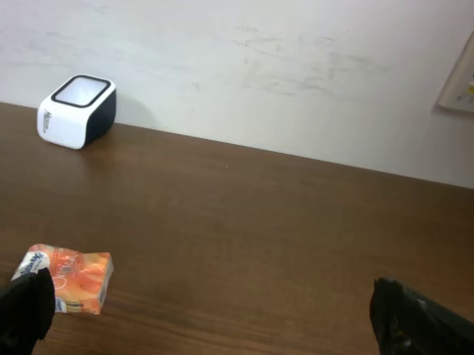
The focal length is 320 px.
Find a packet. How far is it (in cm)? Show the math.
Position in the image: (81, 270)
Edges: (57, 311), (66, 248)
Span in pixels = sqrt((66 - 57)**2 + (311 - 248)**2) = 64 px
Physical span ~ 5.4 cm
Depth = focal length * physical span / span in pixels = 320 * 5.4 / 64 = 27.0 cm
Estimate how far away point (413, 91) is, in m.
0.545
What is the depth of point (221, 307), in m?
0.296
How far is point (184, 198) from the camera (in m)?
0.442
